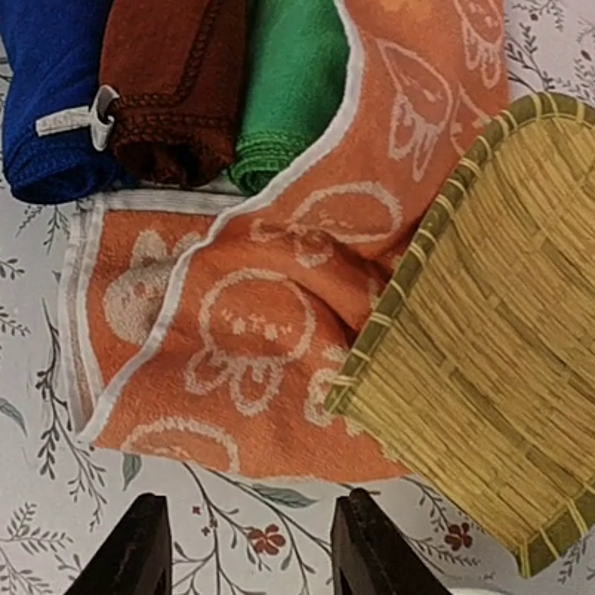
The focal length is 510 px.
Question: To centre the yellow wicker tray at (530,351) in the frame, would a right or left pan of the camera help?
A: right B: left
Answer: A: right

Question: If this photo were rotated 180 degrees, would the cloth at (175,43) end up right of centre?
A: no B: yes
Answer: B: yes

